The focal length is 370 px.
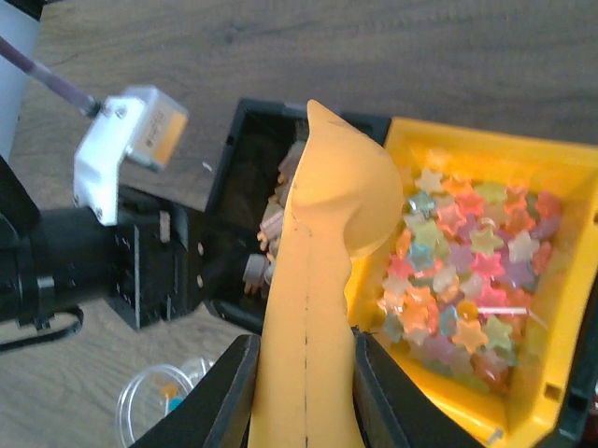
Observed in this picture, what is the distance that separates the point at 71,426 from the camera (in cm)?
41.8

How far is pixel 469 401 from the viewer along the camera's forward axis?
0.750 ft

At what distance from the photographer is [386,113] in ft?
1.02

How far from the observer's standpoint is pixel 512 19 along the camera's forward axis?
27.9 cm

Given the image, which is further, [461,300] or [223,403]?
[461,300]

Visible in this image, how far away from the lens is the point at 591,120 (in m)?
0.25

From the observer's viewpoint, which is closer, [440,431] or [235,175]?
[440,431]

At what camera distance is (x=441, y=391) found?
0.23 metres

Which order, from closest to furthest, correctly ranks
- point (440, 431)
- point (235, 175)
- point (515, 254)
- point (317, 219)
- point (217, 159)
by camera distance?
point (440, 431) → point (317, 219) → point (515, 254) → point (235, 175) → point (217, 159)

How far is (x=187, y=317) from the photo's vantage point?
369mm

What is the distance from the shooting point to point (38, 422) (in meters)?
0.44

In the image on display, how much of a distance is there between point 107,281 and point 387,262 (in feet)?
0.62

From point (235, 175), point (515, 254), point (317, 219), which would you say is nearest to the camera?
point (317, 219)

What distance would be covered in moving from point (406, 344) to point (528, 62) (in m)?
0.23

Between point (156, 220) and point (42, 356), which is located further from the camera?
point (42, 356)

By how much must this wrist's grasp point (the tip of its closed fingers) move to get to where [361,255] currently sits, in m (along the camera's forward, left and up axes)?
(0.040, -0.022, 0.023)

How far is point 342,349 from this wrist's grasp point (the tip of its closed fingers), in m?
0.01

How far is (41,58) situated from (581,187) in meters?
0.69

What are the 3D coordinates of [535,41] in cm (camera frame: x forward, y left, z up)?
(27.0, -17.9, 13.7)

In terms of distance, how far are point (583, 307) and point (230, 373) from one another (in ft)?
0.61

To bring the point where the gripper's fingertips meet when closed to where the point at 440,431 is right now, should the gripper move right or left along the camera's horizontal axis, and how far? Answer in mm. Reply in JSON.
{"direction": "right", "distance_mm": 19}

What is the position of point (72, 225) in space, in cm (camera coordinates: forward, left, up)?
(18.6, 11.6, -0.1)

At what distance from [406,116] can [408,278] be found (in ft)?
0.44

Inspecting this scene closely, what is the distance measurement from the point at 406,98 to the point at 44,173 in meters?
0.49

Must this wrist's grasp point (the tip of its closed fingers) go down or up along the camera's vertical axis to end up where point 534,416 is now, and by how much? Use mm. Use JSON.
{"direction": "down", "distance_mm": 61}

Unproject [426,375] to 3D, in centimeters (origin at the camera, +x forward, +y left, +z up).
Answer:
(25.0, -8.9, -10.5)

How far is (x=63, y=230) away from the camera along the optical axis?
183 mm
